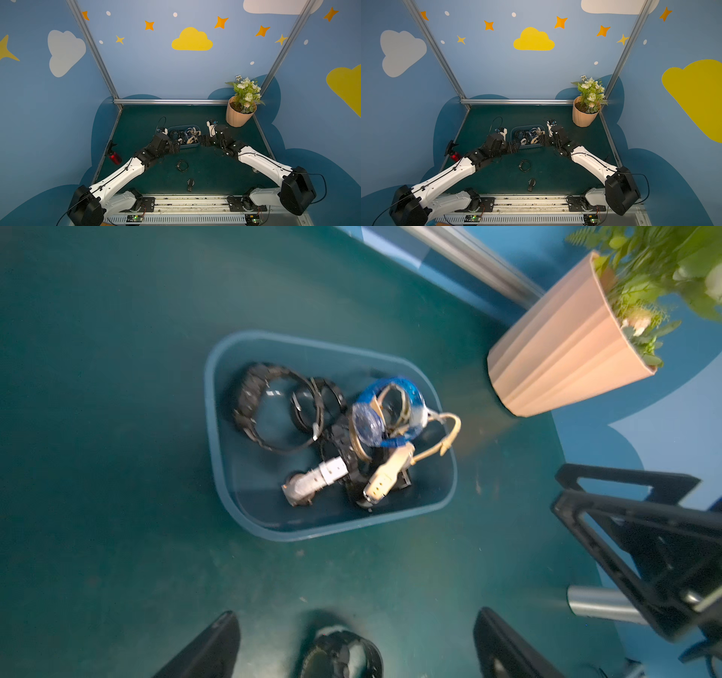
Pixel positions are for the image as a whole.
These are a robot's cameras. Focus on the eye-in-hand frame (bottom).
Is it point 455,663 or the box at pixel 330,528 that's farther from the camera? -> point 455,663
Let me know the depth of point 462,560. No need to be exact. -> 342 mm
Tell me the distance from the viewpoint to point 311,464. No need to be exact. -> 266 mm
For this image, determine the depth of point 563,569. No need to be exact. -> 454 mm
